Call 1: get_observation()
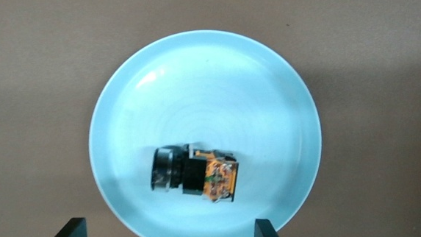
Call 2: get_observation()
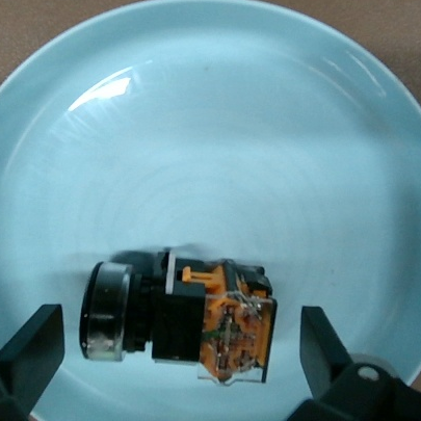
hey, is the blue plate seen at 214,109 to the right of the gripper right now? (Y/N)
Y

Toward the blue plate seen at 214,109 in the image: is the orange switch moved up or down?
Up

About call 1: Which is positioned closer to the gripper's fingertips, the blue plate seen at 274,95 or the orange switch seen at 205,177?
The orange switch

